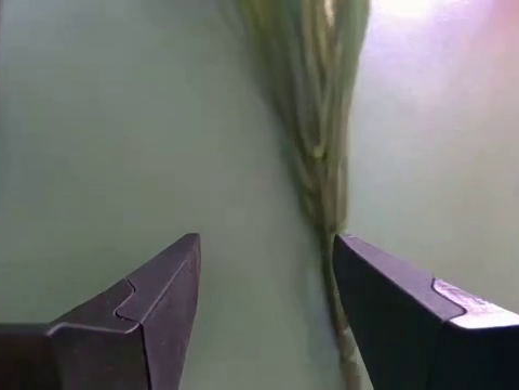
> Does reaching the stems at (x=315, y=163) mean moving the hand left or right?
Right.
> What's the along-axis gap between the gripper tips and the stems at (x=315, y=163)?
3.5cm.
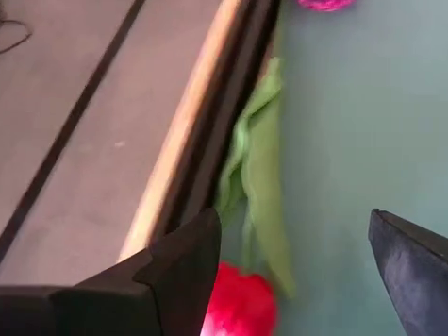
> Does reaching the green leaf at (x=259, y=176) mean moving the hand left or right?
Left.
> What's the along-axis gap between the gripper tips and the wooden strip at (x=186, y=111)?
5.9cm.
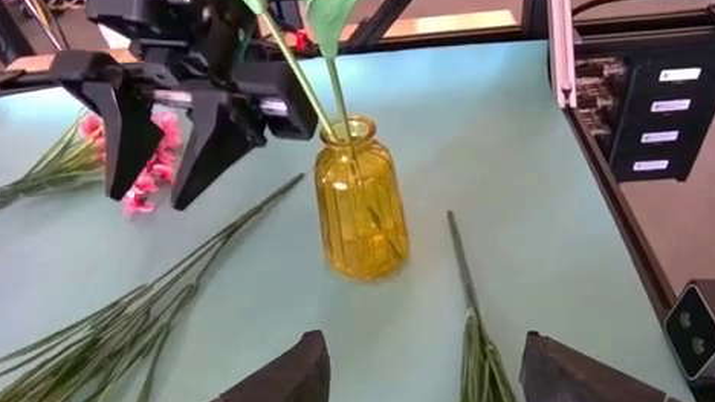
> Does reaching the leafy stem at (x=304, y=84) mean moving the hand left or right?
Left.
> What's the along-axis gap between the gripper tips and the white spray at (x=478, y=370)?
15.5cm.
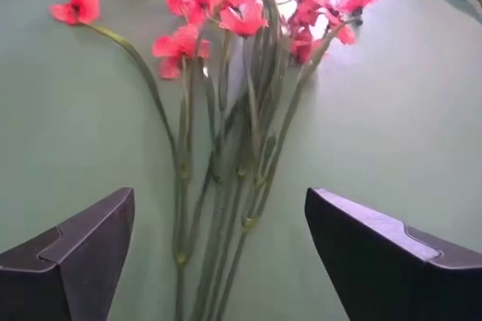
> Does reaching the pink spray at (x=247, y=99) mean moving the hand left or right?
Right.
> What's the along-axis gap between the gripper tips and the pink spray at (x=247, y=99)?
8.3cm.
